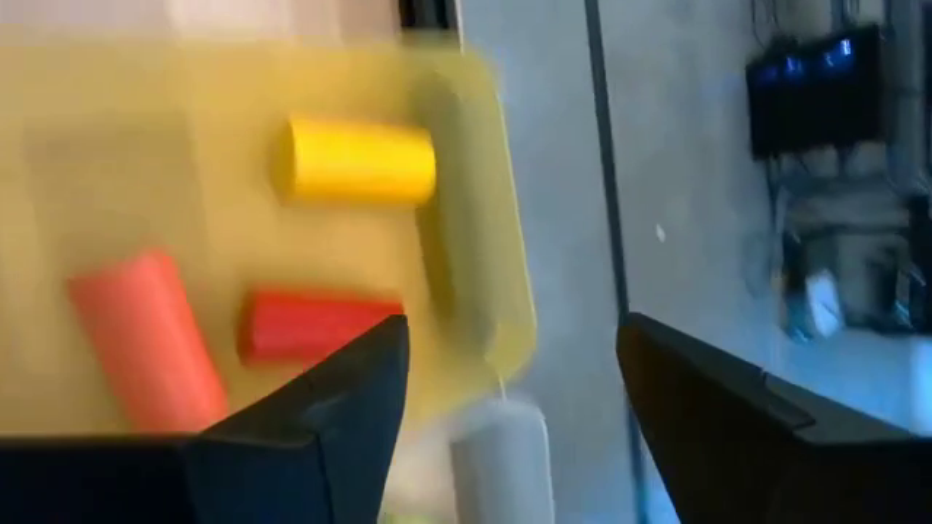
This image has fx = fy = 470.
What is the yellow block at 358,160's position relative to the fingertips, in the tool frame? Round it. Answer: left: 2 inches, up: 1 inch and forward: 4 inches
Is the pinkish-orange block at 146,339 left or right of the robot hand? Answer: left
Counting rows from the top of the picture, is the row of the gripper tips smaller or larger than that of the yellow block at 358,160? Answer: larger
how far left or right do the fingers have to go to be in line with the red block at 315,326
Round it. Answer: left: 3 inches
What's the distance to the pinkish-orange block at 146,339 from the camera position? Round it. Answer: approximately 6 inches
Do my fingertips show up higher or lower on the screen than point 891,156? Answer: lower
